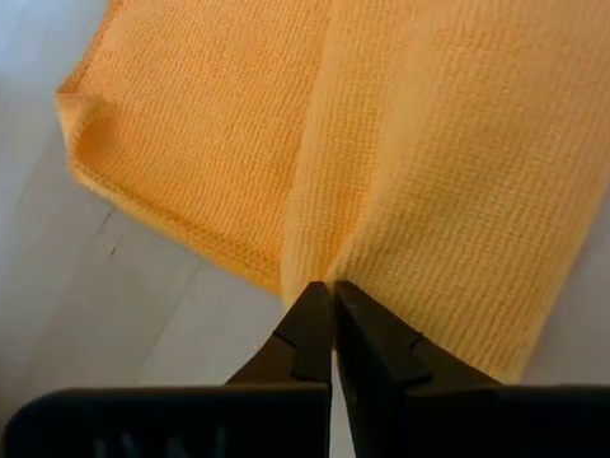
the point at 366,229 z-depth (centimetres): 11
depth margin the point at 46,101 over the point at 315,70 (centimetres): 4
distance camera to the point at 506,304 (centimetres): 11
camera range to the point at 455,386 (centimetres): 6
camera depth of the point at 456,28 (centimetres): 11
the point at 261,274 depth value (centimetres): 13
